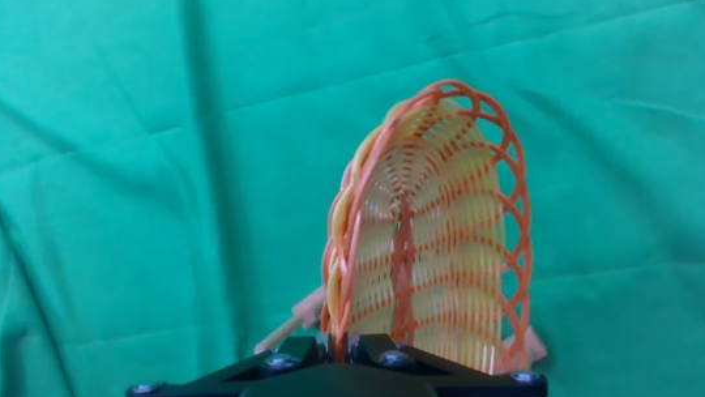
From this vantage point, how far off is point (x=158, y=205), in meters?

~0.519 meters.

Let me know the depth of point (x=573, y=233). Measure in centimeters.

~43.7 centimeters.

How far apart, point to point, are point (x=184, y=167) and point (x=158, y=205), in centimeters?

~4.3 centimeters.

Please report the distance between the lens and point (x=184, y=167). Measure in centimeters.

~51.0 centimeters.

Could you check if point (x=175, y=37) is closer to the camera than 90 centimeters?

Yes.

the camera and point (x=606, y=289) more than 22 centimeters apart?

Yes.

